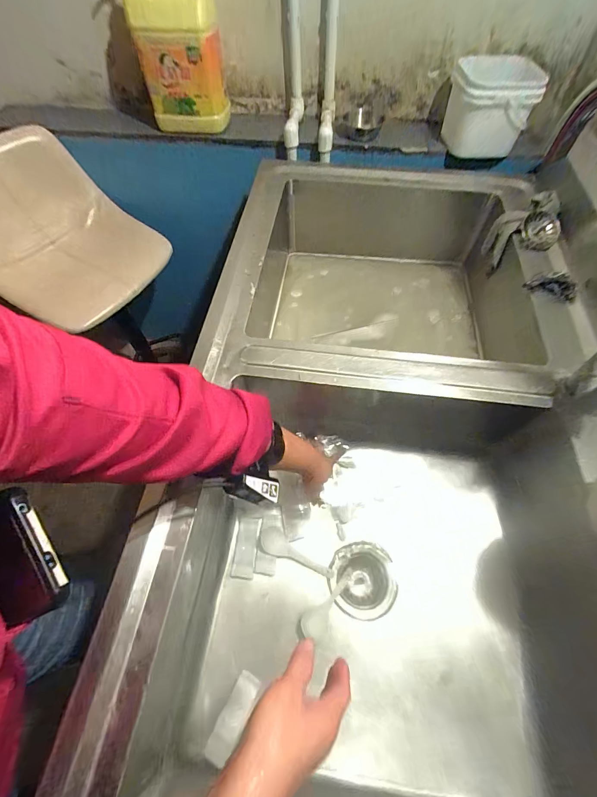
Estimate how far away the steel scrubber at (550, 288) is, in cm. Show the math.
Edge pixels: (523, 284), (575, 300)
Physical size: about 9.9 cm
Size in the image = sqrt((575 - 523)^2 + (300 - 284)^2) = 54 px
Focal length: about 340 px
Depth = focal length * physical size / size in the image = 340 * 9.9 / 54 = 62.3 cm
